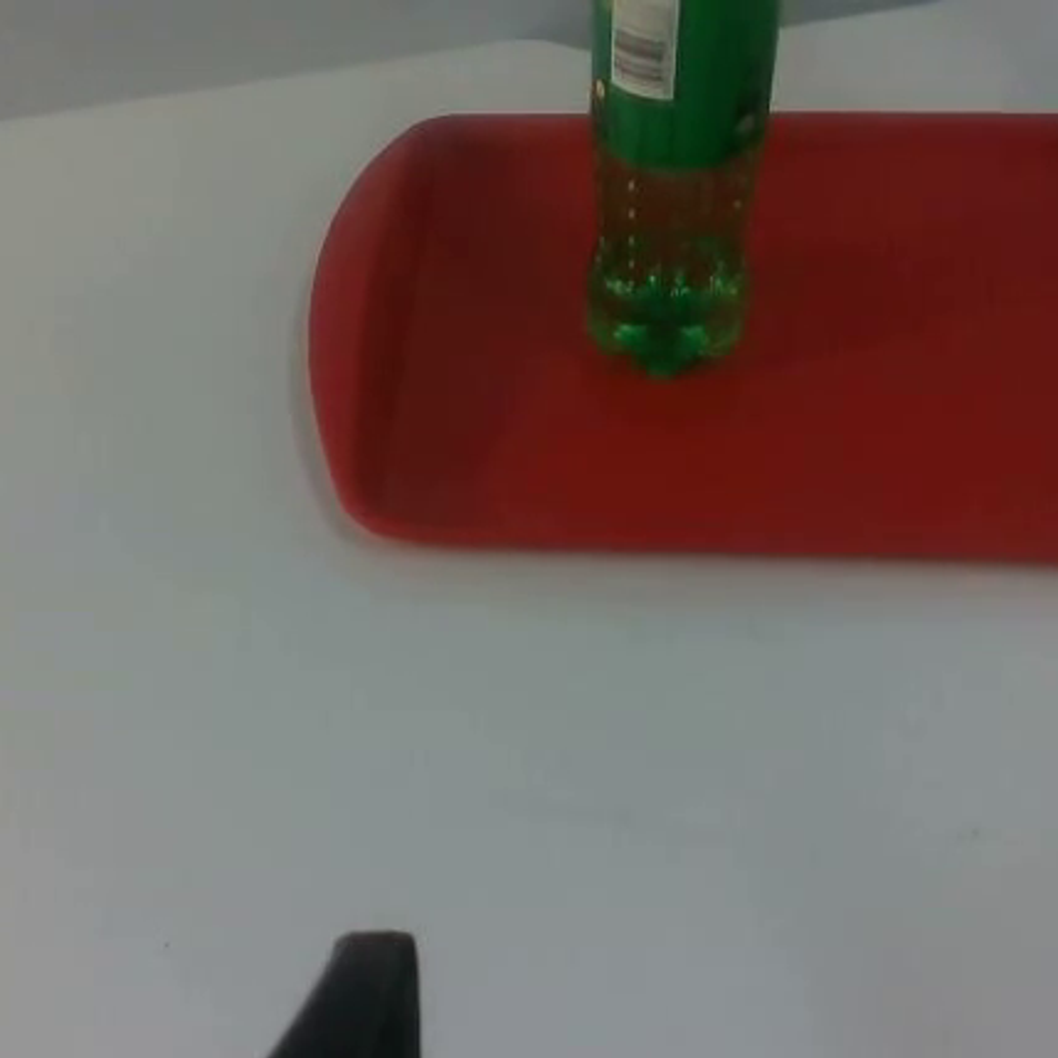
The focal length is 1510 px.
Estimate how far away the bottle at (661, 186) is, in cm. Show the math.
Physical size ≈ 5.3 cm
Edges: (597, 185), (750, 188)
Apparent size = √((750 − 597)² + (188 − 185)²) = 153 px
Distance = focal length × physical size / apparent size = 1510 × 5.3 / 153 = 52.3 cm
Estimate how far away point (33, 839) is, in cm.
46.1
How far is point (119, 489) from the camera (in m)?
0.556
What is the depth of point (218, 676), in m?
0.498
